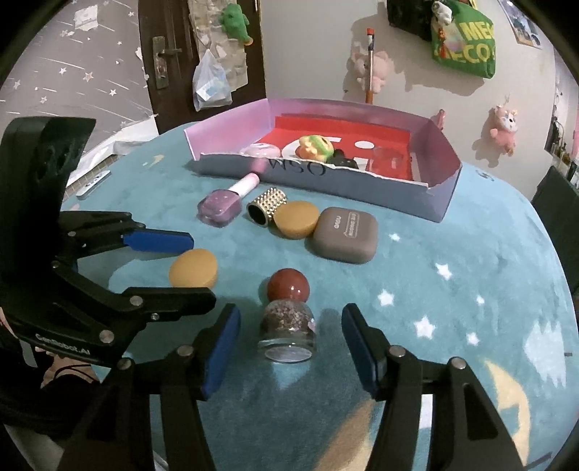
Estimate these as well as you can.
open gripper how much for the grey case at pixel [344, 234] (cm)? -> Approx. 4.8 cm.
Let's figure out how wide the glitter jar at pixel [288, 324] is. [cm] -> Approx. 2.7 cm.
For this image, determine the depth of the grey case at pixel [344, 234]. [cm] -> Approx. 16.0 cm.
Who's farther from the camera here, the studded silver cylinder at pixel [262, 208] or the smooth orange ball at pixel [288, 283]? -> The studded silver cylinder.
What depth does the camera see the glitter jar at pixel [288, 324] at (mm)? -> Approx. 101 mm.
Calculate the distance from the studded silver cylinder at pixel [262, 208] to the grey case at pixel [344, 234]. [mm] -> Approx. 70 mm.
